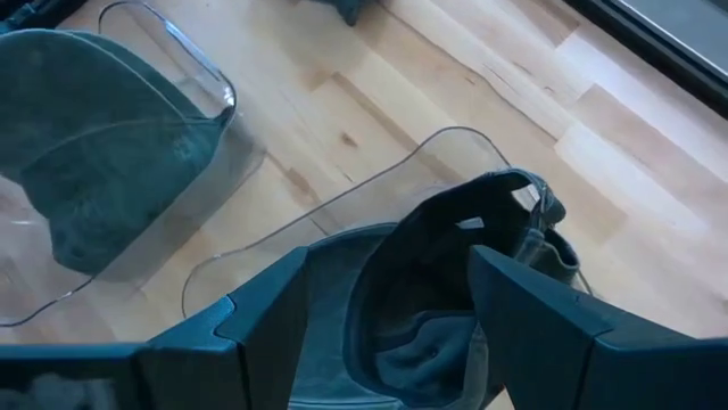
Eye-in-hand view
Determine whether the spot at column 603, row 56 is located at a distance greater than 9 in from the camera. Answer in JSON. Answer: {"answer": true}
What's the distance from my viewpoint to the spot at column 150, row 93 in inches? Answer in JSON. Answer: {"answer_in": 12.9}
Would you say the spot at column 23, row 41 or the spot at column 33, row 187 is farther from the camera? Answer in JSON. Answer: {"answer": "spot at column 33, row 187"}
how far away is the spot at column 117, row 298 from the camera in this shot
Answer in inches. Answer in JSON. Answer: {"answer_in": 15.0}
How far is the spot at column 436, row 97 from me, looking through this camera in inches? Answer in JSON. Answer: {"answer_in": 15.7}
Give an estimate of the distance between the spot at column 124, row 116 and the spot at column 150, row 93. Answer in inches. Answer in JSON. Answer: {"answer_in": 1.2}
